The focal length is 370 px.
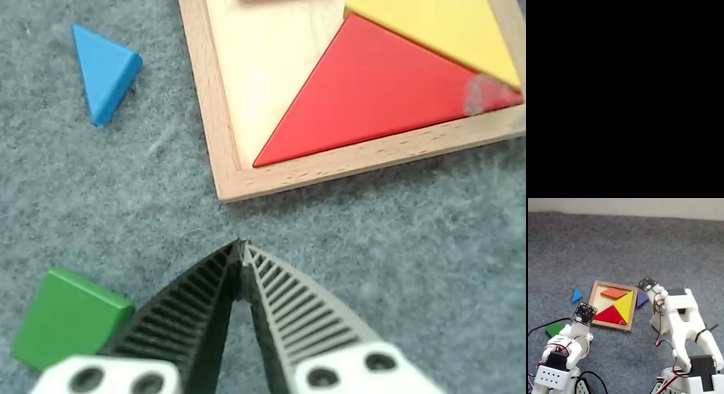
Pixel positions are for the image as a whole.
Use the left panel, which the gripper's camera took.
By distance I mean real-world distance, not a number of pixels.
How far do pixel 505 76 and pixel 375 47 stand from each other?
0.04 meters

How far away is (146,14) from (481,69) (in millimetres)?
134

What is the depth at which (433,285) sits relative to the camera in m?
0.13

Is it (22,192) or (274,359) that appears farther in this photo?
(22,192)

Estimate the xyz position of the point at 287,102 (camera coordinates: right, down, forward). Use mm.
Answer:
(10, -37, 143)

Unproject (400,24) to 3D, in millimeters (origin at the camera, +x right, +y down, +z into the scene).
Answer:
(49, -62, 133)

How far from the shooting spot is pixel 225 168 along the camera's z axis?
13.6 cm

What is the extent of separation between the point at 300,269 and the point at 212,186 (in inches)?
1.83

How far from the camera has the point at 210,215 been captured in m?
0.14

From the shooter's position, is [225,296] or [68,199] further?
[68,199]

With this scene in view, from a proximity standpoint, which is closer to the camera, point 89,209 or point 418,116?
point 418,116

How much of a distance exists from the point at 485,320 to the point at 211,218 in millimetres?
101

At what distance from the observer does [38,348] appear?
0.13 m

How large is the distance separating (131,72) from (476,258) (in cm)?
14.7

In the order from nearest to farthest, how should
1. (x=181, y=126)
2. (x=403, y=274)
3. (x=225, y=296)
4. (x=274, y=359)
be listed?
(x=274, y=359)
(x=225, y=296)
(x=403, y=274)
(x=181, y=126)

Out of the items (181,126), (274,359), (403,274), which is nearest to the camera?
(274,359)

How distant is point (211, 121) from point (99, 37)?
62 mm

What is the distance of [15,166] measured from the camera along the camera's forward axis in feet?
0.52

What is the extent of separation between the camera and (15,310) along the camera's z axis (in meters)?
0.15

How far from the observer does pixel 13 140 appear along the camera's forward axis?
16.1cm

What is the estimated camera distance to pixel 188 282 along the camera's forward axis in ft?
0.34

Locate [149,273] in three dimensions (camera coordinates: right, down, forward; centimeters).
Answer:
(-4.4, 2.9, 14.3)

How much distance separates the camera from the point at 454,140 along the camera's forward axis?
0.412 feet
